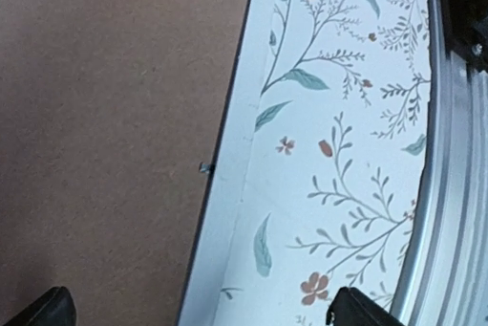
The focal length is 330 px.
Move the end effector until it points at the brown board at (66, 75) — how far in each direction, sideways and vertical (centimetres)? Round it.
left 8 / up 5
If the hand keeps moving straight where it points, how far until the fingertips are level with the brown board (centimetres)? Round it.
11
